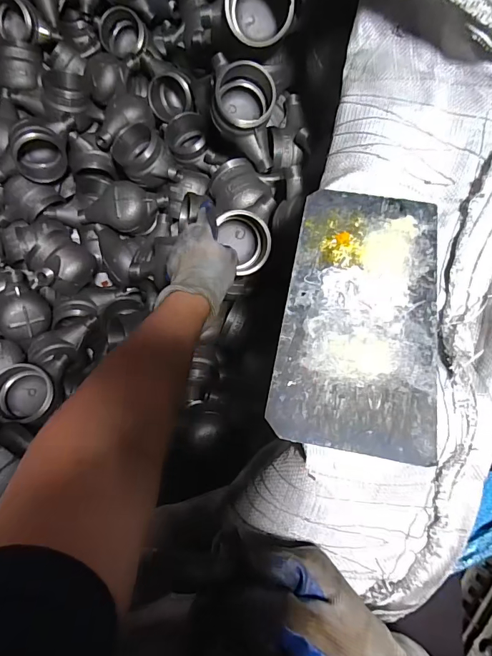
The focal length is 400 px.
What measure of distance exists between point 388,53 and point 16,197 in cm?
62.1

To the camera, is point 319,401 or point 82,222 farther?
point 82,222

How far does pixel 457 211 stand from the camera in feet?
1.174

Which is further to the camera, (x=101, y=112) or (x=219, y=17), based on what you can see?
(x=101, y=112)

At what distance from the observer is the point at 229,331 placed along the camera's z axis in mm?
583

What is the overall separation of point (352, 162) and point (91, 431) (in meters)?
0.324

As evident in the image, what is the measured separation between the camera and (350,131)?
391mm

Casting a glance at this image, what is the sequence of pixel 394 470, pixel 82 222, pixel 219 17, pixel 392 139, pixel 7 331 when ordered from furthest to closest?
pixel 82 222, pixel 7 331, pixel 219 17, pixel 392 139, pixel 394 470

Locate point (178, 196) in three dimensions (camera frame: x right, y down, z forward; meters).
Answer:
(-0.114, -0.222, 0.677)

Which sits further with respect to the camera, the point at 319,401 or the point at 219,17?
the point at 219,17

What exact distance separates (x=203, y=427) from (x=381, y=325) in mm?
352

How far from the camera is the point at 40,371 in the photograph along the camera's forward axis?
0.535 m

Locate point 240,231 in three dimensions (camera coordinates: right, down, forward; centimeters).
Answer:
(-0.8, -13.6, 56.5)

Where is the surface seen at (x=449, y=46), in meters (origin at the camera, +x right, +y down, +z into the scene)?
(0.182, -0.252, 0.357)

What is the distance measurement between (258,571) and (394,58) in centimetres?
45.2

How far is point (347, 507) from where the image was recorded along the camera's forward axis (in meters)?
0.285

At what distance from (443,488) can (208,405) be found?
0.362 meters

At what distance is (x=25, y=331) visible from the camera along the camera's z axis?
635 millimetres

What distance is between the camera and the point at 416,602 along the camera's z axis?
0.996ft

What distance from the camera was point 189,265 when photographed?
17.03 inches

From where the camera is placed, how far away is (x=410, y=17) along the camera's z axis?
0.367m

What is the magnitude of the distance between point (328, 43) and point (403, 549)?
543mm

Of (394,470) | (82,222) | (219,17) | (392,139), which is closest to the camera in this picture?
(394,470)
